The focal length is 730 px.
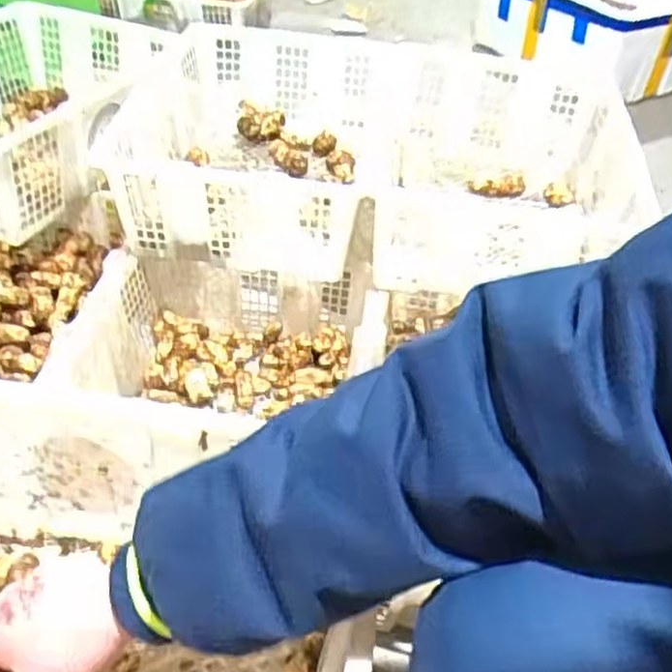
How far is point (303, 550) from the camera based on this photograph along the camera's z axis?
35.1 centimetres

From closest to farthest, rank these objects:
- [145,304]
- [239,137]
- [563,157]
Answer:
1. [145,304]
2. [239,137]
3. [563,157]

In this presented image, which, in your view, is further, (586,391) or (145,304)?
(145,304)

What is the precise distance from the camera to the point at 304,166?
3.815ft

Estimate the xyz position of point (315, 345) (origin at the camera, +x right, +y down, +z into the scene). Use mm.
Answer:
(-29, 14, 1052)

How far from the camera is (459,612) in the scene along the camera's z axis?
33.7cm

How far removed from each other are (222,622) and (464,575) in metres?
0.126

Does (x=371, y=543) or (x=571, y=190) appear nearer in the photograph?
(x=371, y=543)

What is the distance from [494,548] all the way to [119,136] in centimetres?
90.3

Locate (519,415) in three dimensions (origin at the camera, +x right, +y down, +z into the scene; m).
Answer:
(0.078, 0.034, 0.311)

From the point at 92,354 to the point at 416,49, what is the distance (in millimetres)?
713

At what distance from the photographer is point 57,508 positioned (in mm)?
610

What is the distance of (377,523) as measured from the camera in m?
0.345

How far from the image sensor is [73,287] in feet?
3.456

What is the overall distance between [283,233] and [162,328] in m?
0.257

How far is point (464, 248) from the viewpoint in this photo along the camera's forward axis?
0.952m

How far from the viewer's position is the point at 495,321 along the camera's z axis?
0.332 m

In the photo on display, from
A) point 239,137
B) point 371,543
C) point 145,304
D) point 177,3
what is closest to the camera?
point 371,543

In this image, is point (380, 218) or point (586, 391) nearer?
point (586, 391)

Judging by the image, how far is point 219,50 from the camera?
1205 millimetres

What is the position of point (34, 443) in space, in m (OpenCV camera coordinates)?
(-0.235, 0.084, 0.572)

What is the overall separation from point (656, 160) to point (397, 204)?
90.0 cm

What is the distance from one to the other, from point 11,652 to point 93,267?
731 mm
